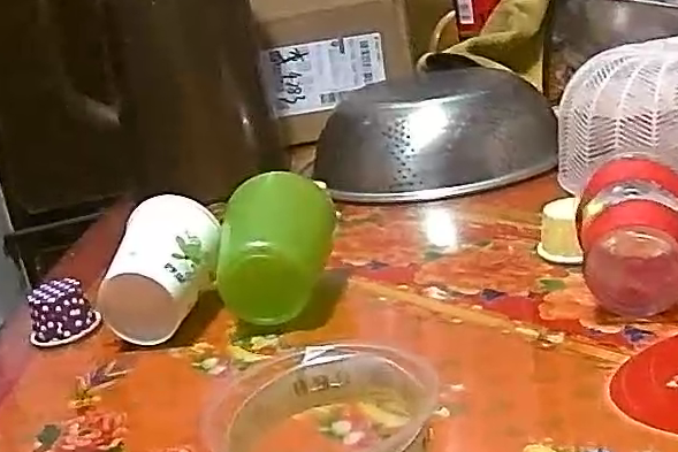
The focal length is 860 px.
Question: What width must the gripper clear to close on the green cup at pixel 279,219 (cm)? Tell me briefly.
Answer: The green cup at pixel 279,219 has a width of 6.3cm.

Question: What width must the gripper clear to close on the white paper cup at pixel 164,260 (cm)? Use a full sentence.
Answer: The white paper cup at pixel 164,260 has a width of 5.6cm.

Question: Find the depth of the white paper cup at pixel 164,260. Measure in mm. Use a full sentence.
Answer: The range from the camera to the white paper cup at pixel 164,260 is 480mm.

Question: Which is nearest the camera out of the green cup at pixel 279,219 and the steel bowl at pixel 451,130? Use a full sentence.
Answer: Of the green cup at pixel 279,219 and the steel bowl at pixel 451,130, nearest the camera position is the green cup.

